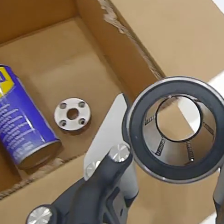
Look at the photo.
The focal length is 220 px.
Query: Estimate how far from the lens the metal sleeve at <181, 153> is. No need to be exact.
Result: 0.11 m from the camera.
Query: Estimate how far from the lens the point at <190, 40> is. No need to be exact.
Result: 0.26 m from the camera.
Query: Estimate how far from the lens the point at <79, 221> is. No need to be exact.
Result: 0.07 m from the camera.
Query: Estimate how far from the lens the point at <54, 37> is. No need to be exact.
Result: 0.46 m from the camera.
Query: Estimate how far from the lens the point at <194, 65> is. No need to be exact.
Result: 0.25 m from the camera.
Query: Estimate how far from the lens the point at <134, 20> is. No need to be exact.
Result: 0.28 m from the camera.
